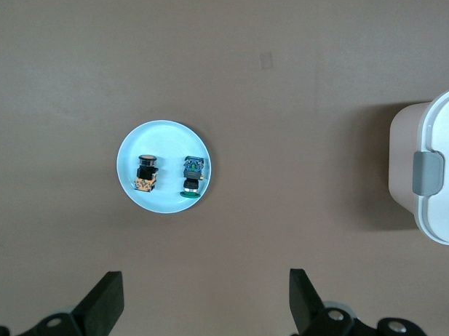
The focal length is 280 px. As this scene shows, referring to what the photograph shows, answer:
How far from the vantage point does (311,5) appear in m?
0.504

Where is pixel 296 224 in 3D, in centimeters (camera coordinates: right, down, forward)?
(14.8, 11.8, 58.3)

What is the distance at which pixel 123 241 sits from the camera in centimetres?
60.2

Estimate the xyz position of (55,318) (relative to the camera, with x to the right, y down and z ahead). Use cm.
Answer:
(-6.3, 5.6, 10.5)

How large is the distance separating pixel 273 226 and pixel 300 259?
0.096 metres

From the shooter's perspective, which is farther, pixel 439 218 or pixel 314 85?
pixel 314 85

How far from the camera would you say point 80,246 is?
60.6 centimetres

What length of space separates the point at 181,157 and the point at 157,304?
339 millimetres

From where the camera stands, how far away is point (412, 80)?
523 mm

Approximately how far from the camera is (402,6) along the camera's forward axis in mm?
500

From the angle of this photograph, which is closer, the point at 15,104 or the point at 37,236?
the point at 15,104

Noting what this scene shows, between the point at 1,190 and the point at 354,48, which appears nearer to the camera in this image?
the point at 354,48

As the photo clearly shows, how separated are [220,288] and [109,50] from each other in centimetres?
53.5

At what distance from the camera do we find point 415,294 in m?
0.604

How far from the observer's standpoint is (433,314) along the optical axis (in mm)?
612

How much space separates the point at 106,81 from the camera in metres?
0.540

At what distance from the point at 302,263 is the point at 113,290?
0.533m

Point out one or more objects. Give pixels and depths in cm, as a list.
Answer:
- orange switch (144, 174): 54.3 cm
- blue plate (166, 137): 55.5 cm
